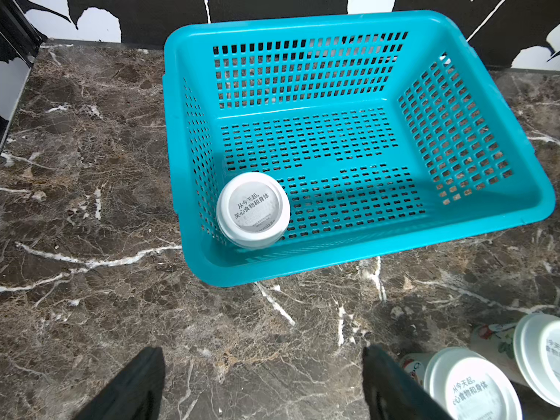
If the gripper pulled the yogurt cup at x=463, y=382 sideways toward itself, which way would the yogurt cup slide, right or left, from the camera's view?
left
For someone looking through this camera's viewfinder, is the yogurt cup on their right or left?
right
